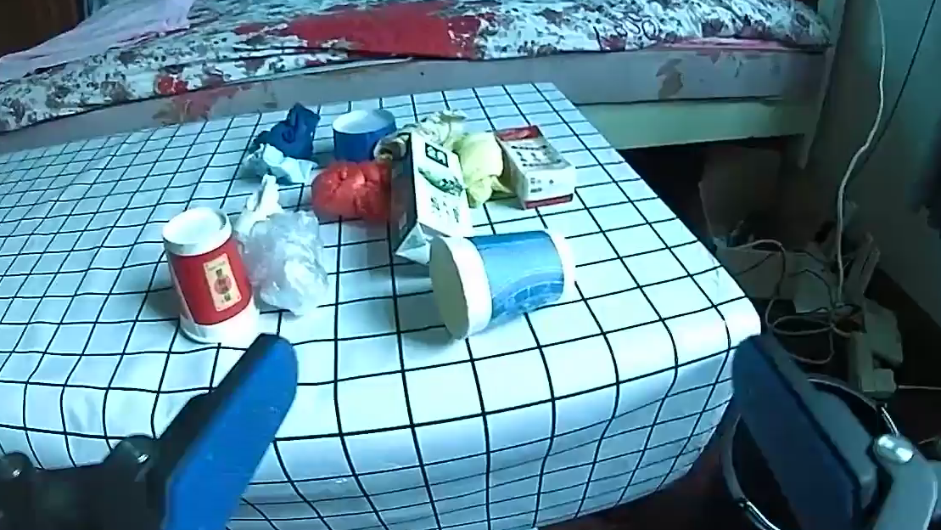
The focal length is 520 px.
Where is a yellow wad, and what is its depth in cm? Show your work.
Location: (483, 165)
Edges: (476, 132), (488, 198)
Apparent size = sqrt((488 - 476)^2 + (198 - 132)^2) = 67 px
Actual size: about 6.6 cm
Distance from the camera = focal length * actual size / apparent size = 520 * 6.6 / 67 = 51.2 cm
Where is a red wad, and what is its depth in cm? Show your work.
Location: (353, 192)
Edges: (350, 162), (350, 221)
Apparent size = 221 - 162 = 59 px
Actual size: about 5.3 cm
Distance from the camera = focal length * actual size / apparent size = 520 * 5.3 / 59 = 46.7 cm
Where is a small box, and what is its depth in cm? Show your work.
Location: (538, 165)
Edges: (504, 171), (566, 159)
Apparent size = sqrt((566 - 504)^2 + (171 - 159)^2) = 63 px
Actual size: about 6.0 cm
Distance from the camera = focal length * actual size / apparent size = 520 * 6.0 / 63 = 49.5 cm
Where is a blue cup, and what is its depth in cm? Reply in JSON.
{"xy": [504, 279], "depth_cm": 32.2}
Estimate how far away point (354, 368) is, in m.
0.319
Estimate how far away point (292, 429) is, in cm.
28.0
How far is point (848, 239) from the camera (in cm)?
102.4
